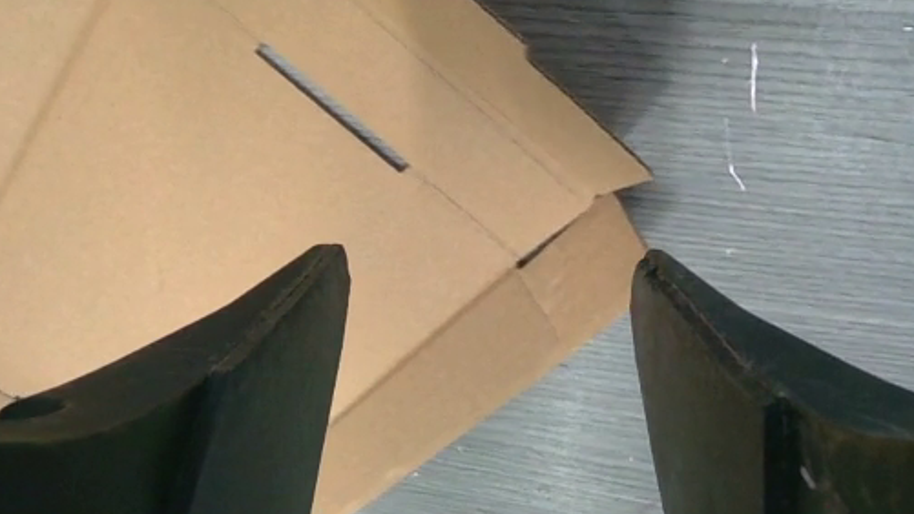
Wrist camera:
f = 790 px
- How far away along the pointing direction is the cardboard at (221, 84) from the gripper fingertips?
(A) 2.9 inches
(B) 6.0 inches
- (A) 2.9 inches
- In which direction and by how much should the end effector translate sideways to align with the cardboard at (221, 84)?
(A) left 2.9 inches
(B) right 2.9 inches
- (A) left 2.9 inches
